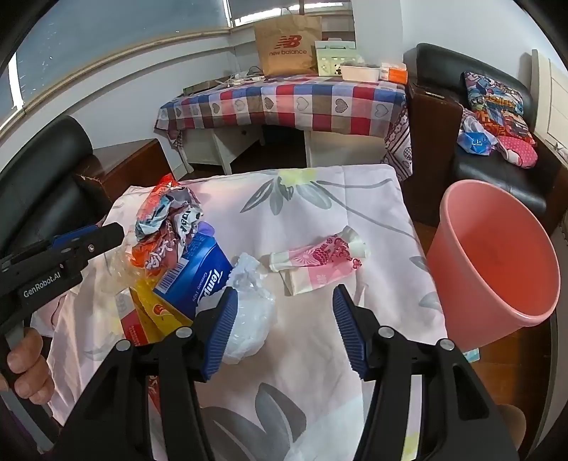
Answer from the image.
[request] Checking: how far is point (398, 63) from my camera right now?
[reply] Close to 69.8 centimeters.
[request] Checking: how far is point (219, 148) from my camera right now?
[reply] Close to 114.0 centimeters.
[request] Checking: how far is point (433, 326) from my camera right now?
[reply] Close to 14.6 centimeters.
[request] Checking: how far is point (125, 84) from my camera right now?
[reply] Close to 74.5 centimeters.
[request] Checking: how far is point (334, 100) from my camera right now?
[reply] Close to 68.1 centimeters.
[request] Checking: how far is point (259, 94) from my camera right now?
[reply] Close to 77.8 centimeters.
